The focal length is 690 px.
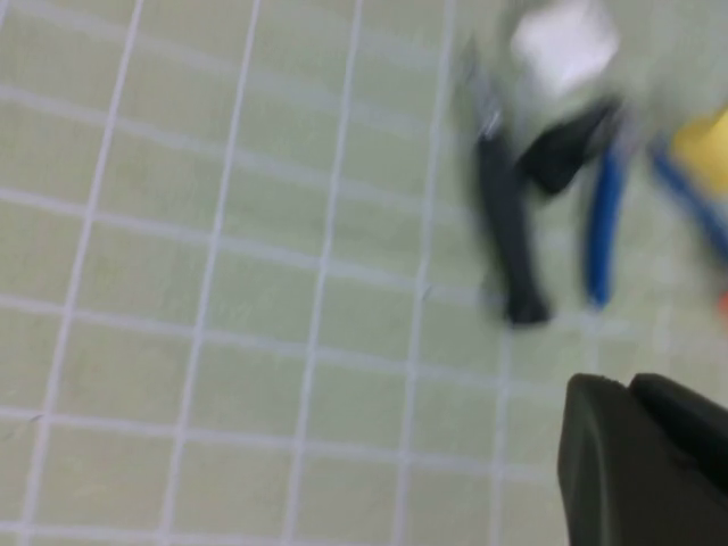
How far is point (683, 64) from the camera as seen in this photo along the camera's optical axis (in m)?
0.430

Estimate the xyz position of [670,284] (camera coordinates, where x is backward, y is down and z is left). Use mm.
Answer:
(-389, -2, -173)

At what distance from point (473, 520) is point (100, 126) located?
239mm

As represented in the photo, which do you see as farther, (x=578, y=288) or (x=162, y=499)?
(x=578, y=288)

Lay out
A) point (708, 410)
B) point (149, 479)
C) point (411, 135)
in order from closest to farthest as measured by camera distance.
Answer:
1. point (708, 410)
2. point (149, 479)
3. point (411, 135)

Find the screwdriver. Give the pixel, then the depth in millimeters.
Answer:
(506, 228), 339 millimeters

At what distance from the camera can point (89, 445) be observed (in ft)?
0.877

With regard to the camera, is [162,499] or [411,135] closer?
[162,499]

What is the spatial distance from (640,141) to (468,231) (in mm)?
134

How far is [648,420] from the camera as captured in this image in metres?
0.093

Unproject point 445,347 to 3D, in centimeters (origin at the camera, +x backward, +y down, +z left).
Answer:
(-32.9, 2.8, -4.1)

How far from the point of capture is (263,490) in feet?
0.944

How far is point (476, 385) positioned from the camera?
1.089 ft

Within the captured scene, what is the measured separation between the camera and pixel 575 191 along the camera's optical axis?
0.377 m

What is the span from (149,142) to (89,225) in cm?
4.4

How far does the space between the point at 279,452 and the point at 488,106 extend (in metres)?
0.209

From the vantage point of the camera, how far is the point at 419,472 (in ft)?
1.032

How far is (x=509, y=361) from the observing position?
0.341 metres
